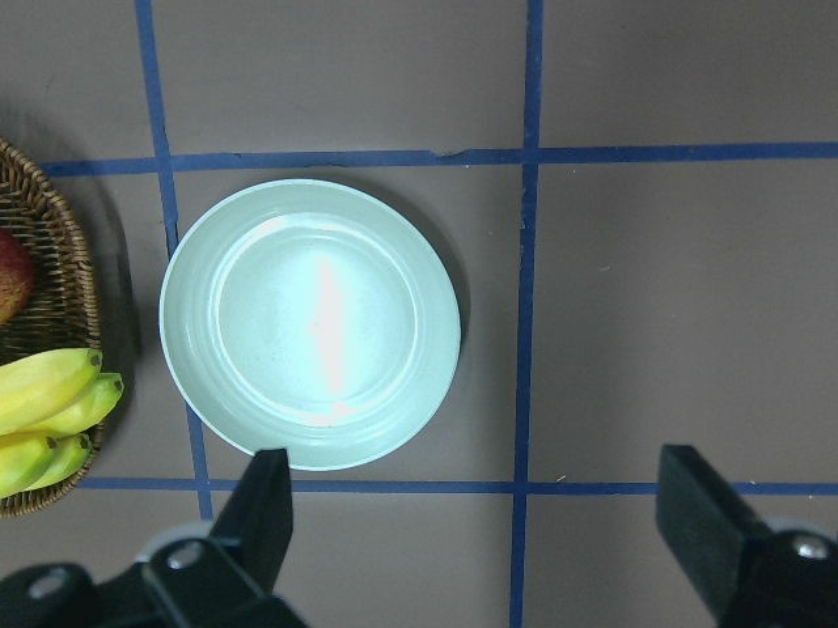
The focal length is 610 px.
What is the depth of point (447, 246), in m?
0.408
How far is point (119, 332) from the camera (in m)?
0.436
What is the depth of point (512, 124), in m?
0.386
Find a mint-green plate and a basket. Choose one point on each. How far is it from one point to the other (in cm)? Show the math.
Mint-green plate: pixel (309, 317), depth ≈ 42.0 cm
Basket: pixel (59, 317), depth ≈ 42.7 cm
Difference across the image ≈ 17.6 cm
Depth difference = 42.7 - 42.0 = 0.7 cm
Total distance = sqrt(difference across the image^2 + depth difference^2) = sqrt(17.6^2 + 0.7^2) = 17.6 cm
